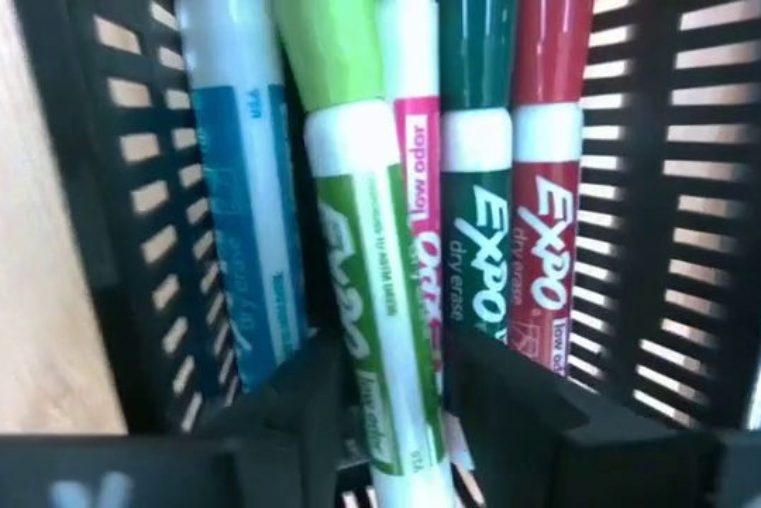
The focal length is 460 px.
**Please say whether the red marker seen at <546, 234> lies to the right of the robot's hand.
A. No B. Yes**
B

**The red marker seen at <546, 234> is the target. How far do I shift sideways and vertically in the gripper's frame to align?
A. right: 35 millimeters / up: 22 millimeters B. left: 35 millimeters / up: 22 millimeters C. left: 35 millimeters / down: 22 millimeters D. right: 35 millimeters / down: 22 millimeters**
A

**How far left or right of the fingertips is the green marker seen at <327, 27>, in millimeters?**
left: 14 millimeters

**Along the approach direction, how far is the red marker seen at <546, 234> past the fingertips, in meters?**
0.007 meters

